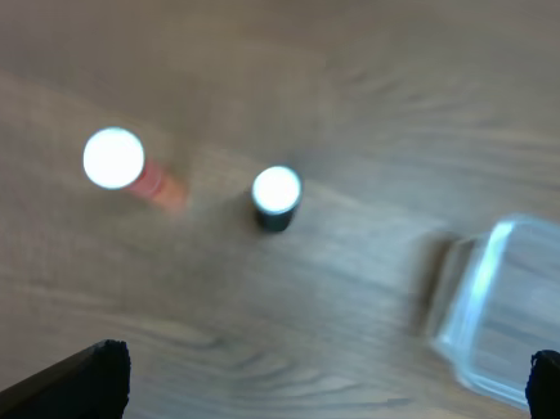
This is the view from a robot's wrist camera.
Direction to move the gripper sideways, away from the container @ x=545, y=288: left.
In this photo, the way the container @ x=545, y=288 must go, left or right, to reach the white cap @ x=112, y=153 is left.
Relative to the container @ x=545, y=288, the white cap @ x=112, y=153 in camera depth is closer.
